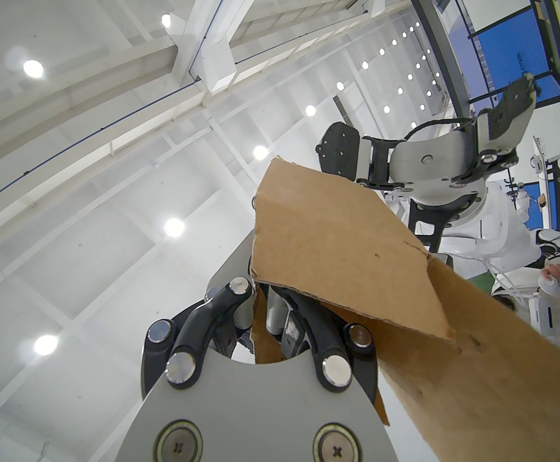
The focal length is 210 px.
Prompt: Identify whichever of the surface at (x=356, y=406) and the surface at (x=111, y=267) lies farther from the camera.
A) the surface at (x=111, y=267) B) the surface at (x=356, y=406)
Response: A) the surface at (x=111, y=267)

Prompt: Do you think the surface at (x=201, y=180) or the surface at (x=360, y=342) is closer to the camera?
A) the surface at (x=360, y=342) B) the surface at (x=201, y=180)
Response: A) the surface at (x=360, y=342)

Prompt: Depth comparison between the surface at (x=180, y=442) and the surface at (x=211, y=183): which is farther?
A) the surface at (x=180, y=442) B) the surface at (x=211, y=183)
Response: B) the surface at (x=211, y=183)

